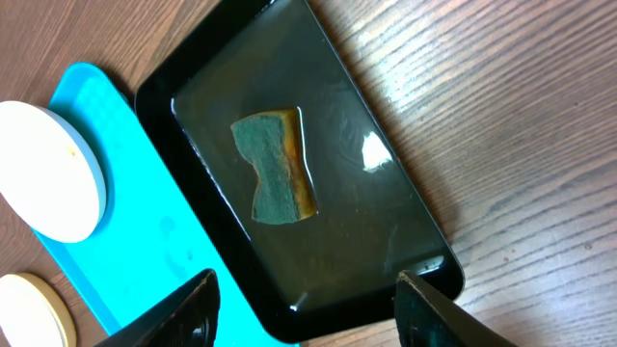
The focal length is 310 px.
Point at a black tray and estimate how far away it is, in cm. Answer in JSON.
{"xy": [315, 266], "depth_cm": 29.6}
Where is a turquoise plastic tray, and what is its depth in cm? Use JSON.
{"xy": [147, 250], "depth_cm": 39.0}
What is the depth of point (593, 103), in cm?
19.1
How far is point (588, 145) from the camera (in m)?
0.196
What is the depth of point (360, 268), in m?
0.279
